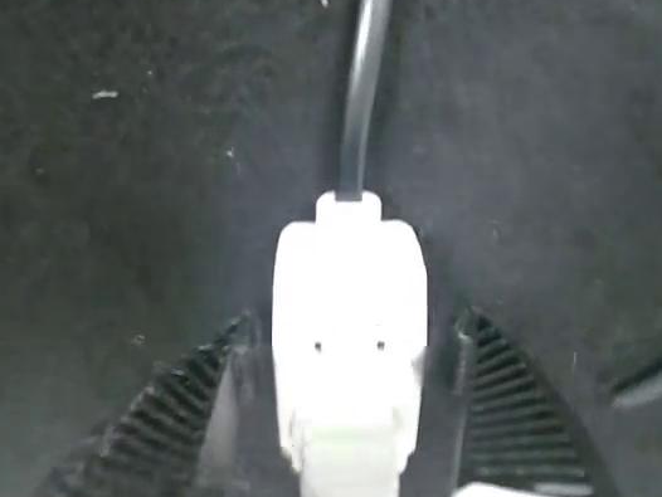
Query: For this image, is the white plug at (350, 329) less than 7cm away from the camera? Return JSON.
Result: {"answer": false}
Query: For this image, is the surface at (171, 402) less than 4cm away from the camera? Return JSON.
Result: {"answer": false}
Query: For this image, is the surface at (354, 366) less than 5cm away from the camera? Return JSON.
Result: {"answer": false}
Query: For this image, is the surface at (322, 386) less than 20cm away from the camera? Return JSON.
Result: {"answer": true}
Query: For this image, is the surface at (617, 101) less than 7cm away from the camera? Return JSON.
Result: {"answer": false}
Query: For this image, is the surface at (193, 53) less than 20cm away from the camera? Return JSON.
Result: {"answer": true}
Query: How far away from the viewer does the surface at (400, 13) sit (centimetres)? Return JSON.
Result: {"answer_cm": 9.7}
